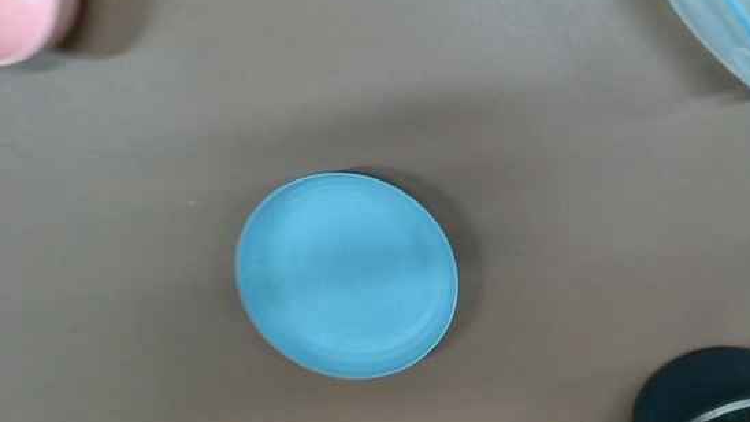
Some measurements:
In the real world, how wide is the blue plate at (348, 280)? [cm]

20.3 cm

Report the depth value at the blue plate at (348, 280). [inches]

19.6 in

